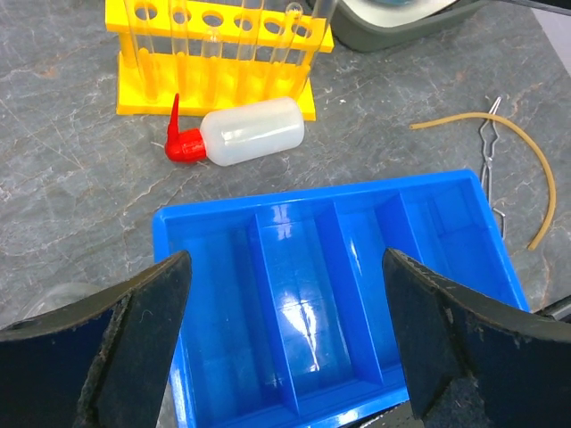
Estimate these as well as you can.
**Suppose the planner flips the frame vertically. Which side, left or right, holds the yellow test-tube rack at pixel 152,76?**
left

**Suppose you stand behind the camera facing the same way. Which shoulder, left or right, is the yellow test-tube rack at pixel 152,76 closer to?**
left

